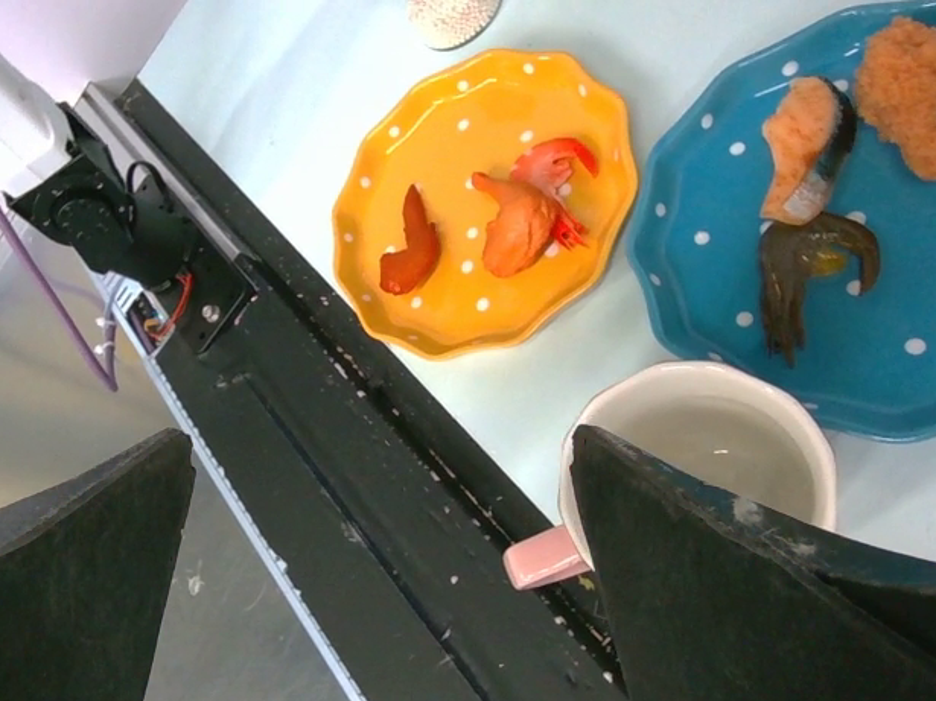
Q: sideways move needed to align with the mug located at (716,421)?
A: right 12.1 cm
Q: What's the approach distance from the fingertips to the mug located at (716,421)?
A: approx. 5.3 cm
